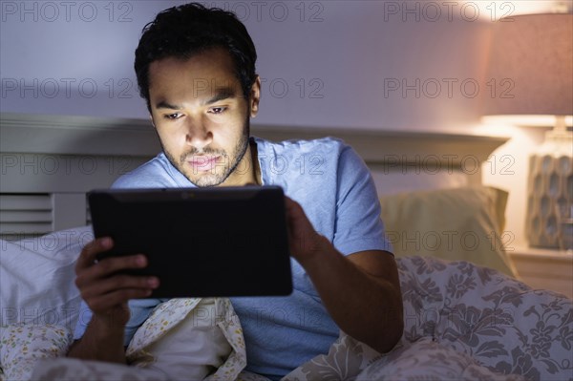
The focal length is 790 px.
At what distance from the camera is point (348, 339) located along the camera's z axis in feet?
3.96

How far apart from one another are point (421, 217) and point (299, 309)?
689 millimetres

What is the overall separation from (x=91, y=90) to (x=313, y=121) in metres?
0.61

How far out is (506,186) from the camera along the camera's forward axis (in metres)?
2.57

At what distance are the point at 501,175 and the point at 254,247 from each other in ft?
5.69

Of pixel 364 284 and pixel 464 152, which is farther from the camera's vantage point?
pixel 464 152

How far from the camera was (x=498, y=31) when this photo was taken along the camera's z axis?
2.36m

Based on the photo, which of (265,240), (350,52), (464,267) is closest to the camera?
(265,240)

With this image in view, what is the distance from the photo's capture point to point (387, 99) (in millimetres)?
2227

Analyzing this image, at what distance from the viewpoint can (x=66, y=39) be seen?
1.77 m

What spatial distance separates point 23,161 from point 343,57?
0.91 m

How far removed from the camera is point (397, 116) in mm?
2248

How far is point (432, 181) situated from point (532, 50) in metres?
0.49

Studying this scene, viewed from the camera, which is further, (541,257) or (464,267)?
(541,257)

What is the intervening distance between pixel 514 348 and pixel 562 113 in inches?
44.7

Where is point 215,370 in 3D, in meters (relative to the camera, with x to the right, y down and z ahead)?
(-0.11, 0.28, 1.21)

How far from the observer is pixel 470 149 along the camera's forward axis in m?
2.29

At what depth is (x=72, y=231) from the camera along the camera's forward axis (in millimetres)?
1536

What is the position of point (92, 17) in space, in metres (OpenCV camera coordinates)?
(-0.44, -0.40, 1.80)

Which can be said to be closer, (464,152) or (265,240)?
(265,240)

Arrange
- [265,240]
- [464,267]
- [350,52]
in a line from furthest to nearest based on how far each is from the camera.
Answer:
1. [350,52]
2. [464,267]
3. [265,240]

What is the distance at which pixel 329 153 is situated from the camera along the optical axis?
1.39m

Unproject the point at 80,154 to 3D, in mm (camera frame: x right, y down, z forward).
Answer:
(-452, -80, 1725)
